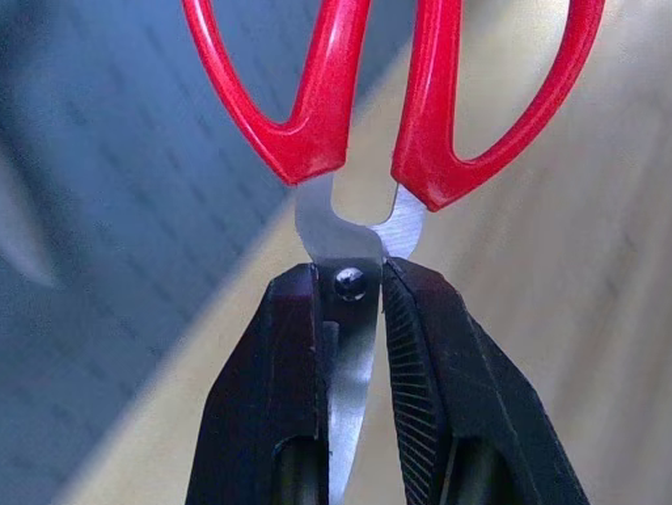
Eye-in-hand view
[request] Quick one: depth of the handles @ (434, 54)? Report lengths in cm. Number only.
[reply] 9.4
[request] Out of the spot at (554, 201) and the spot at (567, 72), which is closer in?
[reply] spot at (567, 72)
[request] Need to know the nearer one: the spot at (358, 346) or the spot at (577, 186).
[reply] spot at (358, 346)
[request] Can you tell how far the spot at (487, 295) is from the camera? Report lengths in cm. Number only.
[reply] 25.3
[request] Which is the far one, the spot at (122, 314) or the spot at (250, 223)?
[reply] spot at (250, 223)
